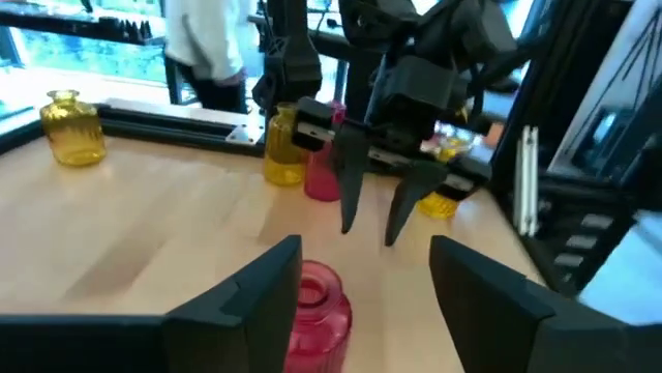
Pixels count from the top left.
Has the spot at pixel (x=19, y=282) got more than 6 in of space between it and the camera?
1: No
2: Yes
2
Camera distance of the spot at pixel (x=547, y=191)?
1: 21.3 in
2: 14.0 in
1
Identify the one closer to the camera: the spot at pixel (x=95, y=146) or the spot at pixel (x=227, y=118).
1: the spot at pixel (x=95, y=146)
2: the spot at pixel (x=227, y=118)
1
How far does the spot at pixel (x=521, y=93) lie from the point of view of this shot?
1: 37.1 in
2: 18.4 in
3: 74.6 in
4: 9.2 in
2
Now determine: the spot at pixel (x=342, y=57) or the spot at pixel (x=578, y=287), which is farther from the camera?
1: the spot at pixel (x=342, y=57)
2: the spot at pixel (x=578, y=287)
1
